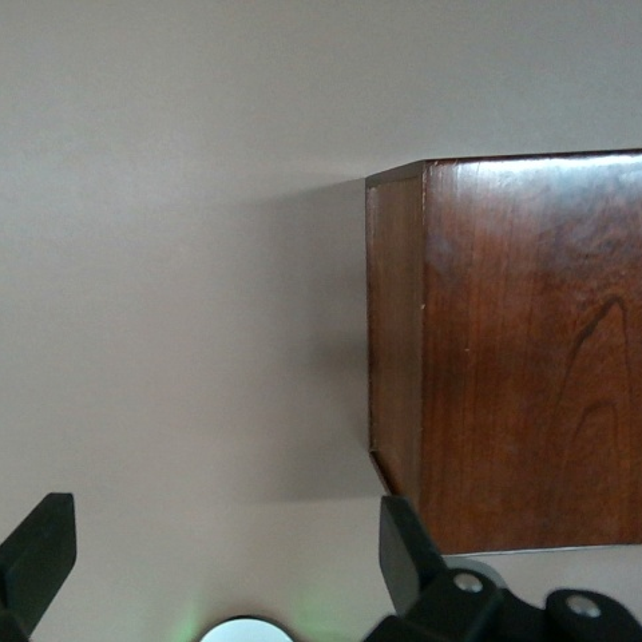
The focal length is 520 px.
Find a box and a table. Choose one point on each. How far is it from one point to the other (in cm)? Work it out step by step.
Box: pixel (535, 348), depth ≈ 42.4 cm
Table: pixel (230, 547), depth ≈ 69.8 cm
Gap in the image plane ≈ 38.7 cm
Depth gap = 69.8 − 42.4 = 27.4 cm
Total distance = √(gap in the image plane² + depth gap²) = √(38.7² + 27.4²) = 47.4 cm
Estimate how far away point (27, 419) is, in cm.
65.8
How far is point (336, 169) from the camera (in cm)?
59.6
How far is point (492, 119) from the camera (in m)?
0.585
